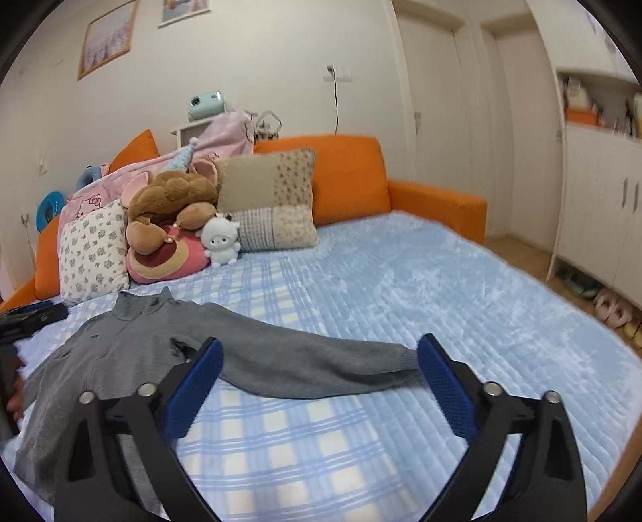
Farther one, the bed at (421, 281) or the outstretched sleeve at (321, 368)?
A: the bed
B: the outstretched sleeve
A
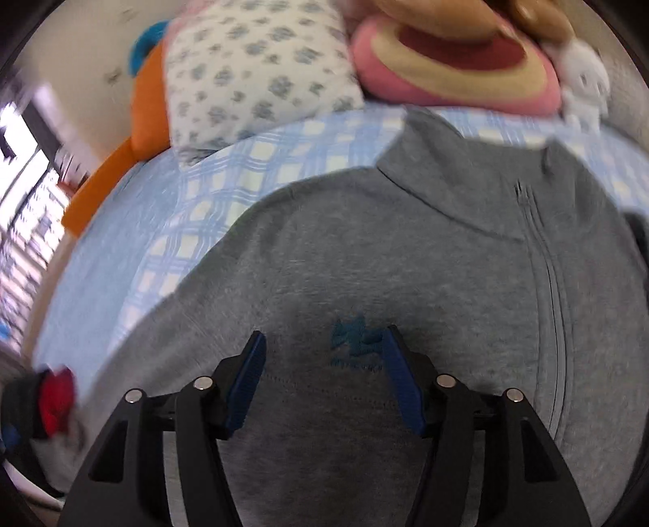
Farther one, point (233, 311) or the small teal logo at (357, 340)?
A: point (233, 311)
B: the small teal logo at (357, 340)
A
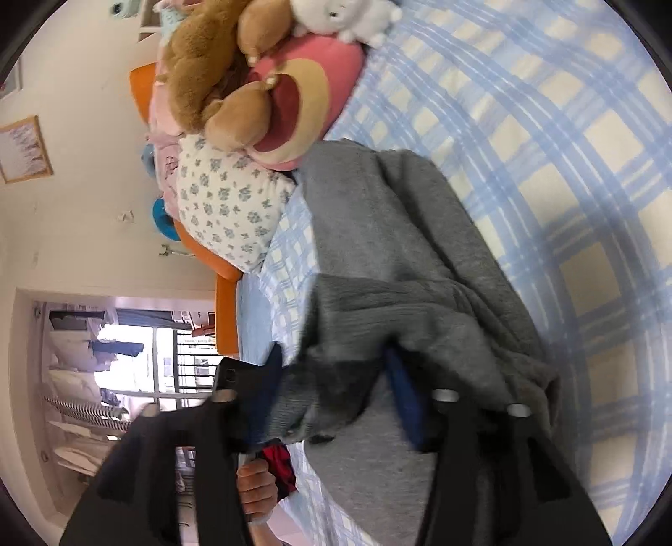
Farther one, point (292, 488) or point (424, 157)?
A: point (424, 157)
B: point (292, 488)
B
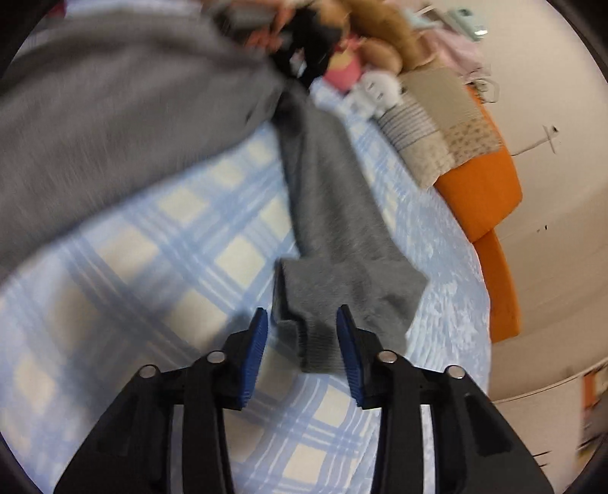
Farther one, point (192, 287) or point (321, 90)?
A: point (192, 287)
B: point (321, 90)
B
